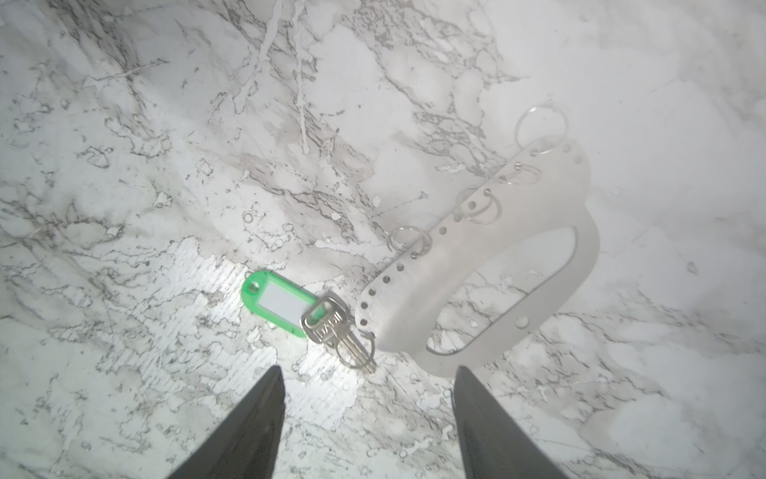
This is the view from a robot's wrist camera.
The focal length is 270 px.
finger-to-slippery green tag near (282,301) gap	7.7 centimeters
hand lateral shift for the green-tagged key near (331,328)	left: 2.2 centimeters
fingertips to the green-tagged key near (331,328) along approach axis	5.4 centimeters
